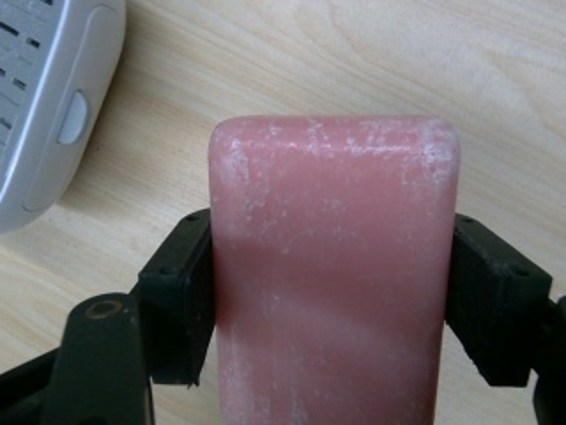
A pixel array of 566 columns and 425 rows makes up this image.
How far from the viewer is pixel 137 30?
0.576 ft

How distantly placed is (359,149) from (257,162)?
19 mm

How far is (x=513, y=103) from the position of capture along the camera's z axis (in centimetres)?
14.9

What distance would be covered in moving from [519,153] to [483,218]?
0.096ft

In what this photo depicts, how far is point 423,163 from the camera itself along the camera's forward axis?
0.223 ft

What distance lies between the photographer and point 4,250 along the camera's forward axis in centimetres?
20.3

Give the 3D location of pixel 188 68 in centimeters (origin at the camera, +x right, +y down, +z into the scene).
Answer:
(-4.2, -6.5, 17.3)

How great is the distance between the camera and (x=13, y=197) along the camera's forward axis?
13.6cm

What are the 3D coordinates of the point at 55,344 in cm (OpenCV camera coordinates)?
(-11.9, 6.9, 20.3)

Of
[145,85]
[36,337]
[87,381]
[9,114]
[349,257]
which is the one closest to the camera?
[87,381]

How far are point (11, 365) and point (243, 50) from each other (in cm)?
20.5

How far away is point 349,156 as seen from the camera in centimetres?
6.9

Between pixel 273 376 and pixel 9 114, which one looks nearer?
pixel 273 376

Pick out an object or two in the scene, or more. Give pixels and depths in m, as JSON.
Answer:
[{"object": "pink soap bar", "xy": [335, 266], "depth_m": 0.074}]

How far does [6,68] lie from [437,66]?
0.565 ft

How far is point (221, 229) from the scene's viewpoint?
0.254 feet

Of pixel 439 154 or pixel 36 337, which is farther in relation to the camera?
pixel 36 337

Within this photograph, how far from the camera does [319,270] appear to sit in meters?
0.074
